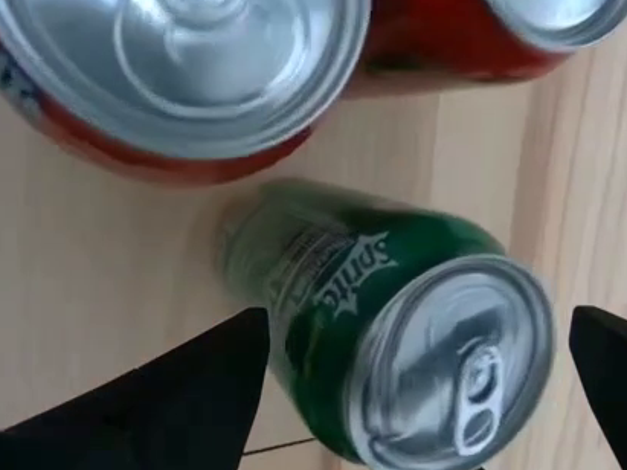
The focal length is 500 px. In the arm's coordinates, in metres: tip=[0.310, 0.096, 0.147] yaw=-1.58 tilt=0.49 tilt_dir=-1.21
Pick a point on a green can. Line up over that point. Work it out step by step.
Green can: pixel (398, 350)
Going straight down, the gripper lands at: (427, 323)
Offset right in the picture ≈ -0.012 m
Offset up in the picture ≈ 0.000 m
Picture right, in the arm's axes = (cos(yaw), sin(yaw)) = (cos(-1.58), sin(-1.58)) = (-0.009, -1.000)
Picture up, in the arm's axes = (-sin(yaw), cos(yaw)) = (1.000, -0.009)
Move = offset right · picture right + offset up · picture up = -0.012 · (-0.009, -1.000) + 0.000 · (1.000, -0.009) = (0.000, 0.012) m
Target = tip + move = (0.310, 0.096) + (0.000, 0.012) = (0.310, 0.108) m
Length of the move = √(0.000² + 0.012²) = 0.012 m
Lined up already (within 0.02 m)? 0.012 < 0.02, so yes
